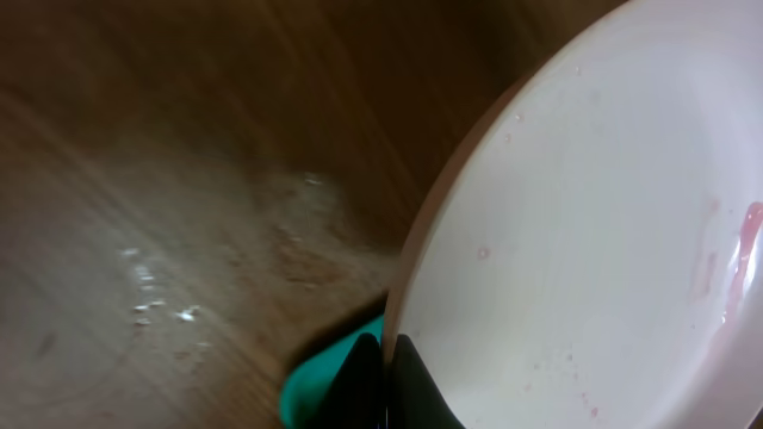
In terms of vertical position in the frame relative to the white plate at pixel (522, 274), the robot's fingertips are further down.
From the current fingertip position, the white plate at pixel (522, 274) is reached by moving 4 cm right, 1 cm up and 1 cm forward.
